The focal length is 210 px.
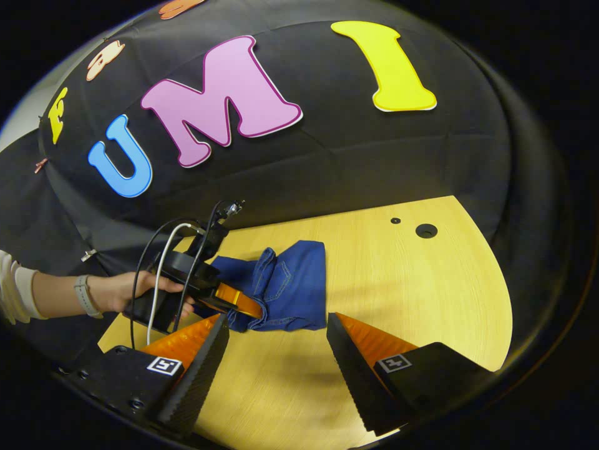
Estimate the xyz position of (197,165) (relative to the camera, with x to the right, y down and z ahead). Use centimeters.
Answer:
(-28.0, -19.2, 48.3)

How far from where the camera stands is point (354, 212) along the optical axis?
21.52 inches

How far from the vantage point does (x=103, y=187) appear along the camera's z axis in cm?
55.2

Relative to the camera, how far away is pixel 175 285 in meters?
0.223

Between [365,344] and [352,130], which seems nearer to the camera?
[365,344]

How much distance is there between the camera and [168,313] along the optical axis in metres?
0.208

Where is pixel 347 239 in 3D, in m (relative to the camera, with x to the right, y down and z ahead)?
(0.115, 0.039, 0.469)

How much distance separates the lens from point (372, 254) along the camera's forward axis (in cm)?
40.1

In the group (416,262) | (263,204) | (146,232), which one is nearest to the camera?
(416,262)

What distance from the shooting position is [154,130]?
1.291 ft

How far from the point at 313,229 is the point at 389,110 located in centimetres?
39.7

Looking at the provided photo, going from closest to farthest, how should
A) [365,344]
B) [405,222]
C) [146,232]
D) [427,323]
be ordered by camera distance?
1. [365,344]
2. [427,323]
3. [405,222]
4. [146,232]

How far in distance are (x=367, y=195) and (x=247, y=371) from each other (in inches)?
20.62

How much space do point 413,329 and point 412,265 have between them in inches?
5.60

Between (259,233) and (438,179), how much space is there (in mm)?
571

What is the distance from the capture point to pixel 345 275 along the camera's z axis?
0.381 m

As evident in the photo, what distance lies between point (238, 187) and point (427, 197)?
0.534 metres

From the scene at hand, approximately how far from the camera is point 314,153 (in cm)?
43.5

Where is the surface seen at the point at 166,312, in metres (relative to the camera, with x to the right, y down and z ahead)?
(-0.180, 0.139, 0.206)

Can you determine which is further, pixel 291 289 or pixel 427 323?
pixel 291 289

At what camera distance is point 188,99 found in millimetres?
337

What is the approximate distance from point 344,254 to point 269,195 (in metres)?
0.271
